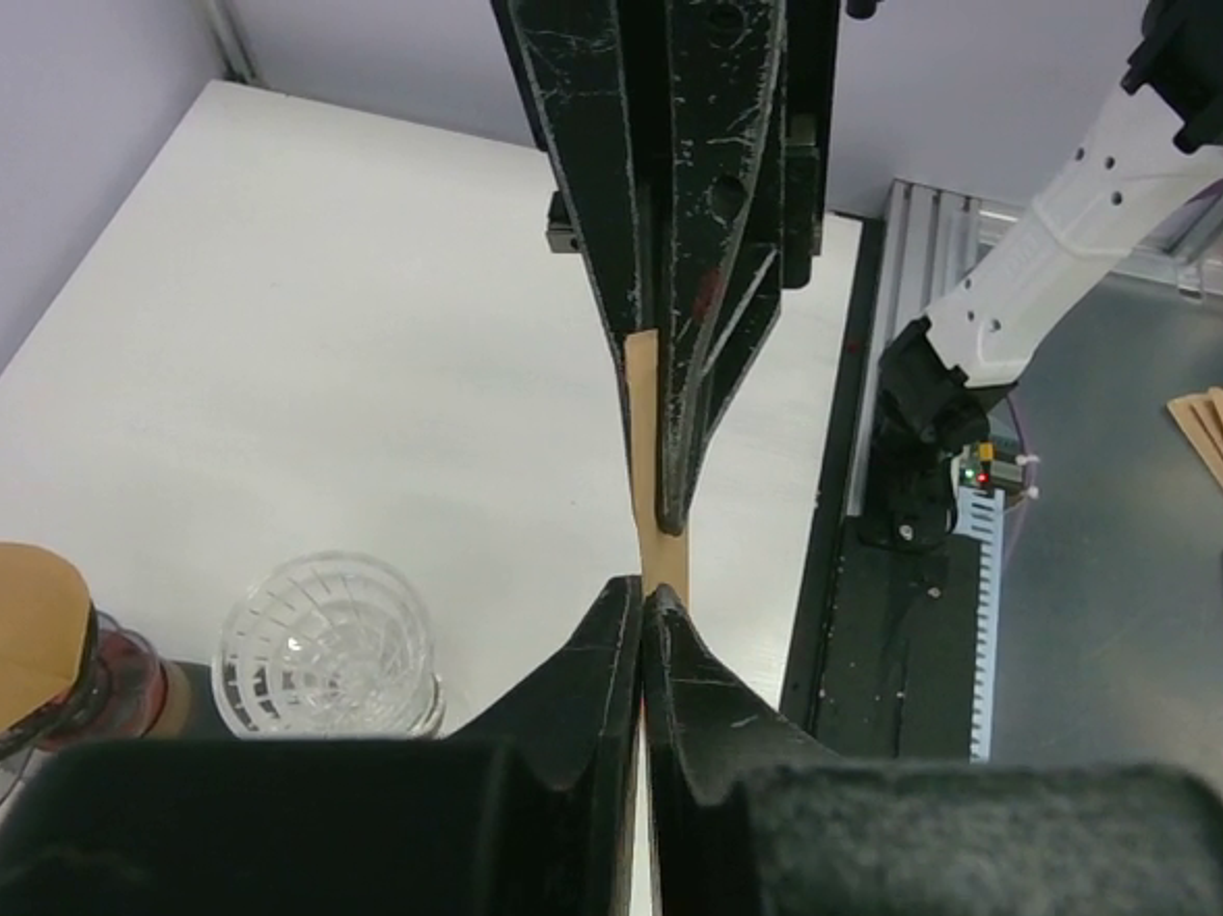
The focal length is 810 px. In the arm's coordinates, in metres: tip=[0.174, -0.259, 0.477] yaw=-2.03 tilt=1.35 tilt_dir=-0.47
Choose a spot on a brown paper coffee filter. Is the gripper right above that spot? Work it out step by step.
Brown paper coffee filter: pixel (25, 603)
Going straight down, the gripper lands at: (629, 838)
Gap right in the picture ~ -0.287 m
Gap up in the picture ~ 0.079 m
Picture right, in the arm's axes = (cos(yaw), sin(yaw)) = (cos(-2.03), sin(-2.03)) = (-0.443, -0.896)
Picture up, in the arm's axes = (-sin(yaw), cos(yaw)) = (0.896, -0.443)
Move = gap right * picture right + gap up * picture up = -0.287 * (-0.443, -0.896) + 0.079 * (0.896, -0.443) = (0.198, 0.222) m
Target = tip + move = (0.174, -0.259) + (0.198, 0.222) = (0.372, -0.037) m
Distance to move = sqrt(0.198**2 + 0.222**2) = 0.297 m
Lined up (within 0.02 m)? 0.297 >= 0.02, so no
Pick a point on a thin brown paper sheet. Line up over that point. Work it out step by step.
Thin brown paper sheet: pixel (661, 551)
Going straight down, the gripper lands at: (629, 838)
Gap right in the picture ~ 0.007 m
Gap up in the picture ~ 0.029 m
Picture right, in the arm's axes = (cos(yaw), sin(yaw)) = (cos(-2.03), sin(-2.03)) = (-0.443, -0.896)
Picture up, in the arm's axes = (-sin(yaw), cos(yaw)) = (0.896, -0.443)
Move = gap right * picture right + gap up * picture up = 0.007 * (-0.443, -0.896) + 0.029 * (0.896, -0.443) = (0.023, -0.019) m
Target = tip + move = (0.174, -0.259) + (0.023, -0.019) = (0.197, -0.278) m
Distance to move = sqrt(0.023**2 + (-0.019)**2) = 0.030 m
Lined up before moving (within 0.02 m)? 0.030 >= 0.02, so no
